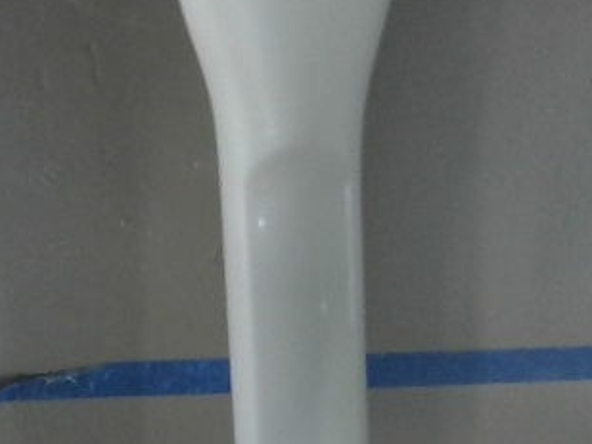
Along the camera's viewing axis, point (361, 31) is 16.7 cm out.
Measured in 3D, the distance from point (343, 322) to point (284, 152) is 3.8 cm.
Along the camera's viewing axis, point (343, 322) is 18.3 cm out.
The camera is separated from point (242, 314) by 18.4 cm.
